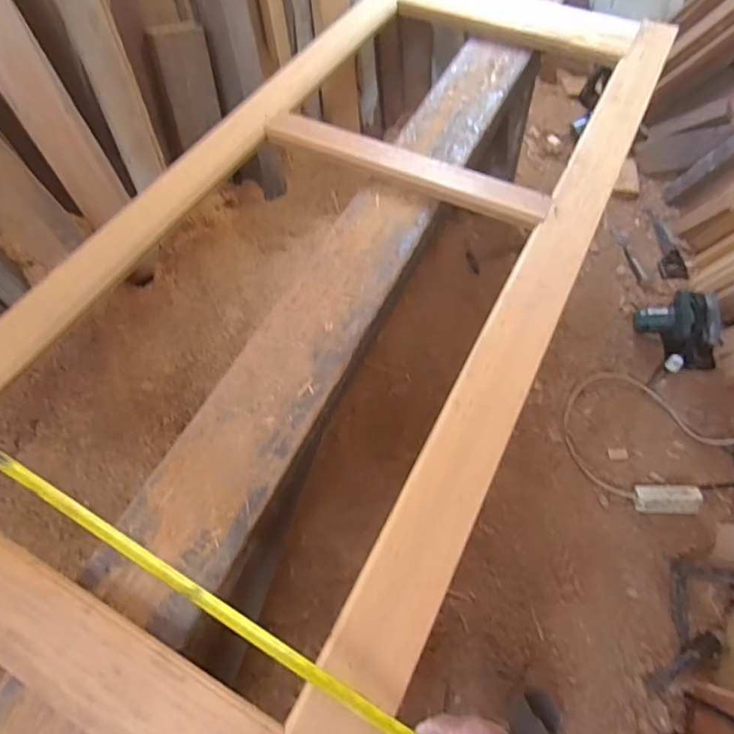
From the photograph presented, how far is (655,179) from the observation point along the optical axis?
6.551 ft

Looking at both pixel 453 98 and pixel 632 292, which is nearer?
pixel 453 98

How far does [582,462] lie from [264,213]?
1130mm

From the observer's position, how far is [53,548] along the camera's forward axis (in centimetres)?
115.1

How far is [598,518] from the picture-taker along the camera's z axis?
1.379 m

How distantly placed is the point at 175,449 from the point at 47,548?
23.93 inches

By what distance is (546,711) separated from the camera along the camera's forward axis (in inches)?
45.78

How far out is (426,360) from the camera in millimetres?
1715

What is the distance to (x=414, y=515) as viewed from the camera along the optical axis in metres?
0.713

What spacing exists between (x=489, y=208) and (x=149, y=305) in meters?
0.810

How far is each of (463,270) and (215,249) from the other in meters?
0.866

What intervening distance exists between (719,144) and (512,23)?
2.916ft

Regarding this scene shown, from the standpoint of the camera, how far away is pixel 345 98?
1.717 meters

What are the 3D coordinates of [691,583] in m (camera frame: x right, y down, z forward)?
(0.809, 0.539, 1.308)

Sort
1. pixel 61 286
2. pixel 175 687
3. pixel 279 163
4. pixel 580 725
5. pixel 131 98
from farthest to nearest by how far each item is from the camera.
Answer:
pixel 279 163, pixel 580 725, pixel 131 98, pixel 61 286, pixel 175 687

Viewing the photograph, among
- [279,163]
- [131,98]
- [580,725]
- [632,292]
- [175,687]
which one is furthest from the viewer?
[632,292]

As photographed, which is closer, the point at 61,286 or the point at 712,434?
the point at 61,286

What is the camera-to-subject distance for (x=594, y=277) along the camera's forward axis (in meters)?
1.813

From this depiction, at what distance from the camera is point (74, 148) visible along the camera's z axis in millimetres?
1106

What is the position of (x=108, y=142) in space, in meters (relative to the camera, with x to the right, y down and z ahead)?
(-0.579, -0.502, 1.151)

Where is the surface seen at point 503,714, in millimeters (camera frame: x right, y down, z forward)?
(297, 756, 1146)

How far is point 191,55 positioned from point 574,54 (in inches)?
39.00

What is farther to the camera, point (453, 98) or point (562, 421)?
point (562, 421)
